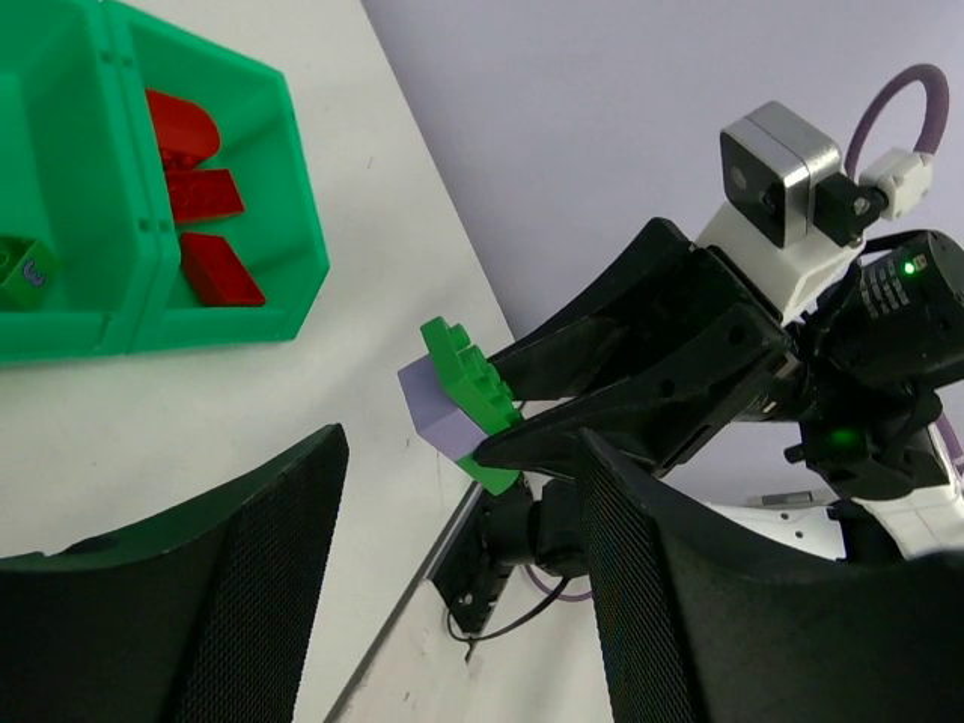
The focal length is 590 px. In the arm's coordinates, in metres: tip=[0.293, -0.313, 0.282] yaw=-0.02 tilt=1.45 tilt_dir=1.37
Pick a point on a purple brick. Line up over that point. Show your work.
Purple brick: pixel (443, 425)
Going straight down, the gripper lands at: (14, 538)
Error right in the image ≈ 0.053 m
Error up in the image ≈ 0.030 m
Image right, in the arm's axes = (cos(yaw), sin(yaw)) = (cos(-0.02), sin(-0.02)) = (1.000, -0.020)
Image up, in the arm's axes = (-sin(yaw), cos(yaw)) = (0.020, 1.000)
Move = error right × image right + error up × image up = 0.053 × (1.000, -0.020) + 0.030 × (0.020, 1.000) = (0.054, 0.029) m
Goal = tip + move = (0.293, -0.313) + (0.054, 0.029) = (0.347, -0.284) m
Length of the move = √(0.054² + 0.029²) = 0.061 m
Lined up before moving (within 0.02 m)? 0.061 ≥ 0.02, so no
